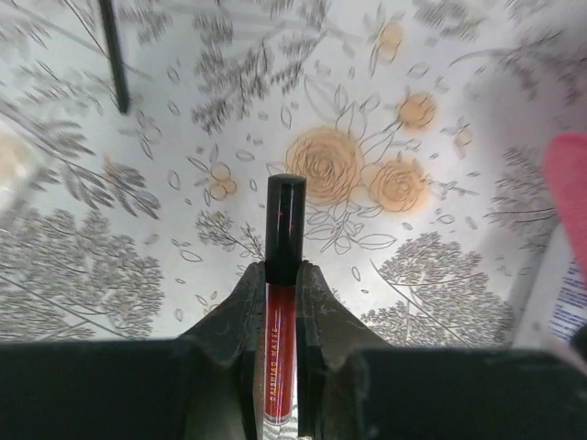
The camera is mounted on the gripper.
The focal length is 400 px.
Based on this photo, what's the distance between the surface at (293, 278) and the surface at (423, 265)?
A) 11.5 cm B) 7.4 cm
A)
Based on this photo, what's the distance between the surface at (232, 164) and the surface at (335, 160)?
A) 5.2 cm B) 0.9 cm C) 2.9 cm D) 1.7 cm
A)
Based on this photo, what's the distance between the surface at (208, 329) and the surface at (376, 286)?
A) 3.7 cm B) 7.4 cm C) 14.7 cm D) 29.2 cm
C)
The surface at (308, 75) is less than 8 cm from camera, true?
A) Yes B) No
B)
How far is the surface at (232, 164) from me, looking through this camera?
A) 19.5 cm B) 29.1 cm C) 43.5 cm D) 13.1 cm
A)
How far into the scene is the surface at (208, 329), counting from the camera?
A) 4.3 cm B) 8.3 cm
B)
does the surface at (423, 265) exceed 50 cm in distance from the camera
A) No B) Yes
A)
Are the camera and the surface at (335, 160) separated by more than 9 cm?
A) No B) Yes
B)
